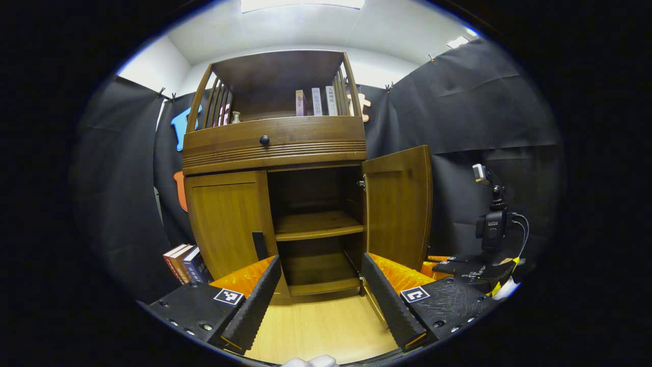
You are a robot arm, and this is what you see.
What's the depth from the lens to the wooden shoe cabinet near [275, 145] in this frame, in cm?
38.7 centimetres.
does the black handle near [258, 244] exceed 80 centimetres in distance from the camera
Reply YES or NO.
NO.
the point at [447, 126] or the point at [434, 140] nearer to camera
The point at [447, 126].
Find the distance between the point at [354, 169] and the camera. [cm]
51.3 centimetres.
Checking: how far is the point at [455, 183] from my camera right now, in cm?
63.1 centimetres.
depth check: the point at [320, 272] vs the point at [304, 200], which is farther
The point at [304, 200].
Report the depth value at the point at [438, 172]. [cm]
74.1 centimetres.
